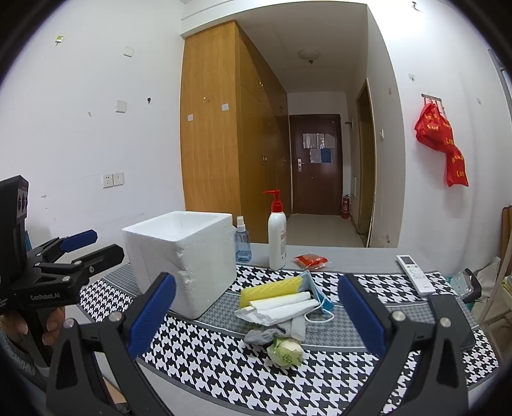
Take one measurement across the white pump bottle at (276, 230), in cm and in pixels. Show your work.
Physical size ≈ 20.0 cm
Edges: (274, 189), (279, 269)
Size in the image = √((279 − 274)² + (269 − 189)²) = 80 px
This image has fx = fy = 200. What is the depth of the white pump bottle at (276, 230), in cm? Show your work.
Depth = focal length × physical size ÷ size in the image = 200 × 20.0 ÷ 80 = 50.0 cm
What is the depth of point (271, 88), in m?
2.394
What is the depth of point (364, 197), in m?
2.513
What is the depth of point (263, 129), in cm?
207.3
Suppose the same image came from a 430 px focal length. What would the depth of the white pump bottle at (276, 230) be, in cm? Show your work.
Depth = focal length × physical size ÷ size in the image = 430 × 20.0 ÷ 80 = 107.5 cm
